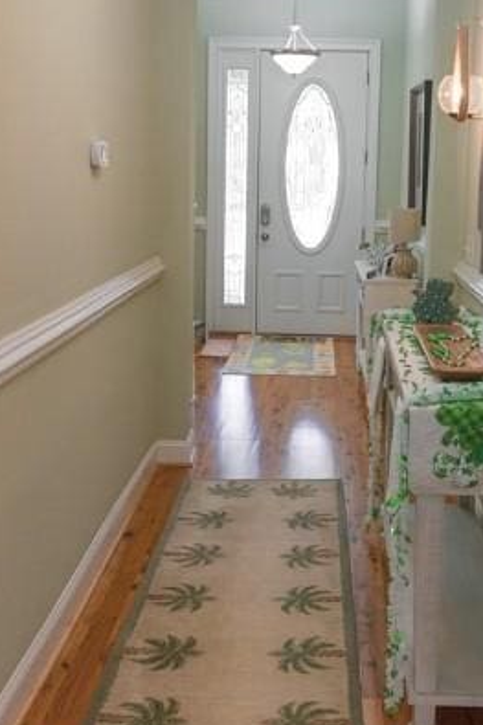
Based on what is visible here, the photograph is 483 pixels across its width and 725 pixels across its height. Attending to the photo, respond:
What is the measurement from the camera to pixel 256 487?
155 inches

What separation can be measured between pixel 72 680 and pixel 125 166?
71.7 inches

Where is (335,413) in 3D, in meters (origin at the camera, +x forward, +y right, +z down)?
(5.04, 0.54, 0.29)

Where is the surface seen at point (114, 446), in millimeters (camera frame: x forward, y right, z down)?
(3365, -478, 313)

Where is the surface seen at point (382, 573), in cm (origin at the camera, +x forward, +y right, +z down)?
(311, 50, 73)

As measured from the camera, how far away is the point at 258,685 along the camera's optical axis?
244 cm

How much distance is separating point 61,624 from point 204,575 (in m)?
0.56

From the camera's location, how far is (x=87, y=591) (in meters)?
2.97

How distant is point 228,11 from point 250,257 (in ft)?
6.44

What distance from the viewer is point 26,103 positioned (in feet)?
7.11

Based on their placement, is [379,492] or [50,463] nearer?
[50,463]

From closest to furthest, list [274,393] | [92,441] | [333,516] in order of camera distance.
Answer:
[92,441]
[333,516]
[274,393]

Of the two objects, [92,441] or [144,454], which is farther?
[144,454]

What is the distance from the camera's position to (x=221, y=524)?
11.6 feet

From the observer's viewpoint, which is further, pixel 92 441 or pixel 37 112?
pixel 92 441

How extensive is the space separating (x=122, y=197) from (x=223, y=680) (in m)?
1.74

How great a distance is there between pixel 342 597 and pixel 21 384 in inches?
52.4

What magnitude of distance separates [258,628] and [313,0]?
5330 mm

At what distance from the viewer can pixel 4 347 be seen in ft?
6.84

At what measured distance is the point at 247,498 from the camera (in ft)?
12.5

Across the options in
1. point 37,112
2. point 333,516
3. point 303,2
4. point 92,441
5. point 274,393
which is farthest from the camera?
point 303,2

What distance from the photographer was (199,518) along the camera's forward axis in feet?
11.8

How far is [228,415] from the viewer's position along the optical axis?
16.5 ft
